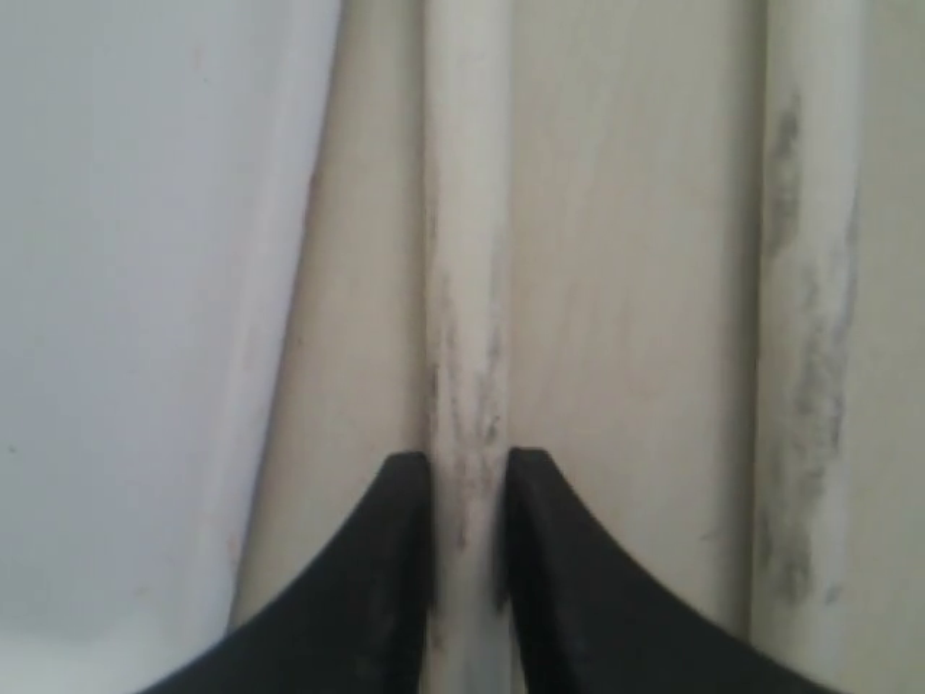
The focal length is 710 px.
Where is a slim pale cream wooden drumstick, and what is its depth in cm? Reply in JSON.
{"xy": [467, 42], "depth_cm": 10.3}
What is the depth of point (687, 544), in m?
0.12
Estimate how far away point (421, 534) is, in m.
0.10
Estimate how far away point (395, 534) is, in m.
0.09
